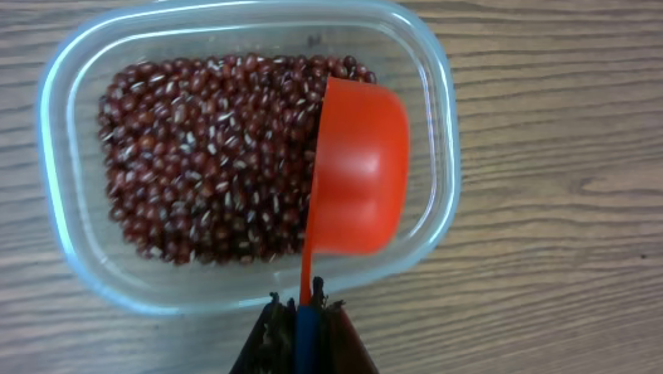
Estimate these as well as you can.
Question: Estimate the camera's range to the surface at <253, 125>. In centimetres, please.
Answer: I'd estimate 17.7 centimetres.

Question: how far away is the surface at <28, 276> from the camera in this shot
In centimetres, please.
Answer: It's roughly 20.0 centimetres from the lens.

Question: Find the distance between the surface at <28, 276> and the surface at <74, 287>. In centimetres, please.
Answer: I'd say 2.2 centimetres.

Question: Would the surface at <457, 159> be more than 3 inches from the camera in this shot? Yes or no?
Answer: Yes.

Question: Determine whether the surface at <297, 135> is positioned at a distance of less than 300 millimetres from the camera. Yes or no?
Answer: Yes.

